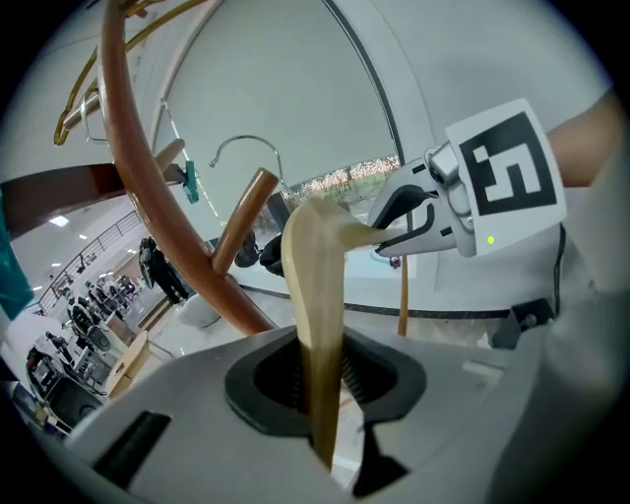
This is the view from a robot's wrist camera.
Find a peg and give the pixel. (241, 221)
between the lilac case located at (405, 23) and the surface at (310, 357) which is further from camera lilac case not found
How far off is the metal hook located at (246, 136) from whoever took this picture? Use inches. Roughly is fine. 29 inches
